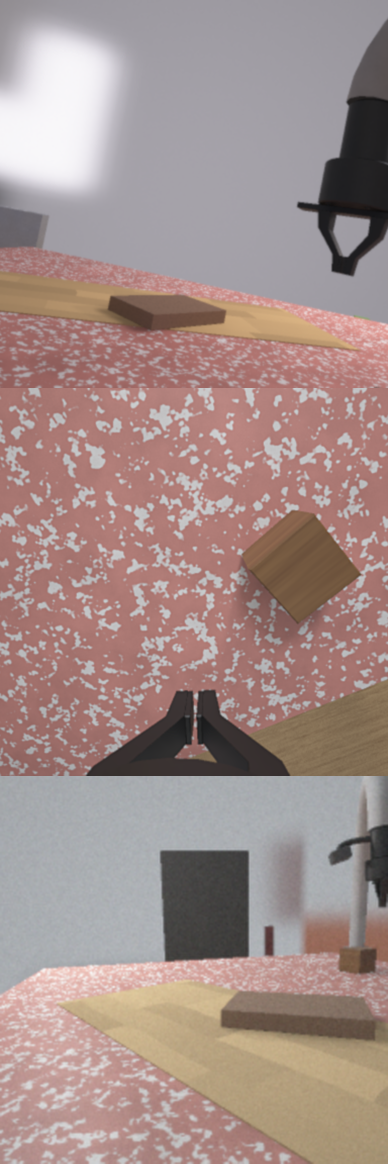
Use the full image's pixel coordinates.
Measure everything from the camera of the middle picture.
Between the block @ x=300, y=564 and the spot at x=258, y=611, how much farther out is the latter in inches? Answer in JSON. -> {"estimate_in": 2.9}
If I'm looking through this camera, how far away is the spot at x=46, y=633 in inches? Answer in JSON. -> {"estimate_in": 11.5}
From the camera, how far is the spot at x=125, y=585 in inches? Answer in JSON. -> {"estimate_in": 10.7}
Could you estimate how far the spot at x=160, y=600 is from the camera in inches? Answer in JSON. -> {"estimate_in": 10.7}
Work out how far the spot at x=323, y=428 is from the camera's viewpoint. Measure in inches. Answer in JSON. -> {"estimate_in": 8.7}
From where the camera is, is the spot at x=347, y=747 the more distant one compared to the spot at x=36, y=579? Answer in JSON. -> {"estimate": true}
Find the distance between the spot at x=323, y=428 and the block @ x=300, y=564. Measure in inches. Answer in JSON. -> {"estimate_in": 4.6}
